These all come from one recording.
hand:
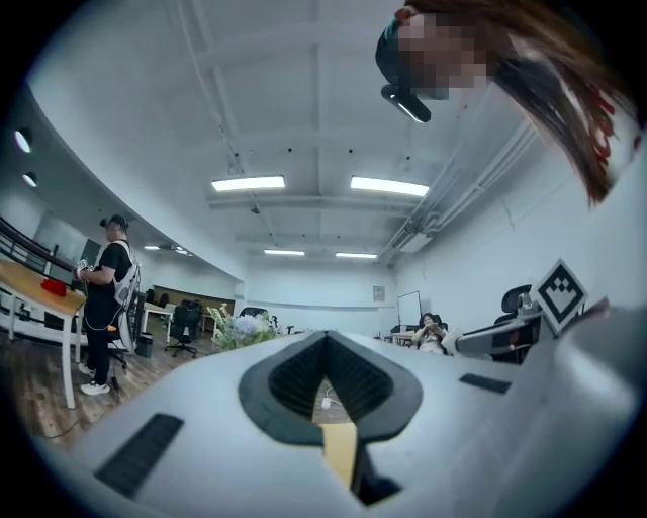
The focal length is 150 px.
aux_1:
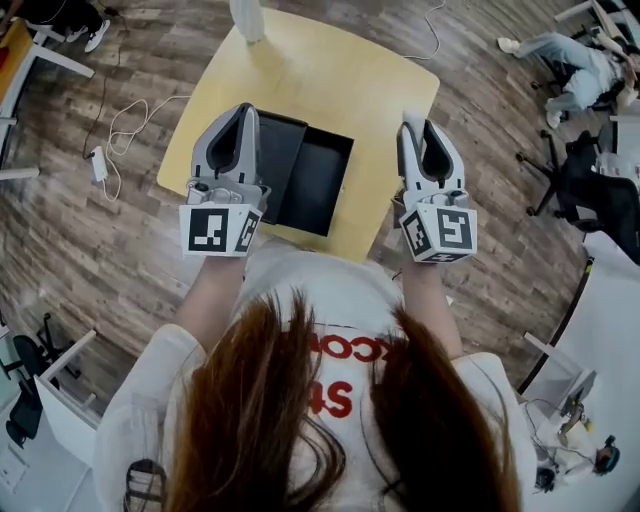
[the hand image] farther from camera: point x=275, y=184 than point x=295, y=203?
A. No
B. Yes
A. No
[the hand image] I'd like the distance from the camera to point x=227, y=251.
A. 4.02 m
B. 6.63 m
A. 4.02 m
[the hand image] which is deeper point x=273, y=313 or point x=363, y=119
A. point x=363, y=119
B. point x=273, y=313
B. point x=273, y=313
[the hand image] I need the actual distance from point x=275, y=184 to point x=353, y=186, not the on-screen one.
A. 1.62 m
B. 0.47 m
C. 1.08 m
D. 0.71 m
C. 1.08 m
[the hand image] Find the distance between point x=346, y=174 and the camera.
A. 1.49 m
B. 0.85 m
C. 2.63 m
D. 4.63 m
C. 2.63 m
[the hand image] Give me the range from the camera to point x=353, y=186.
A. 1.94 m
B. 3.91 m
A. 1.94 m
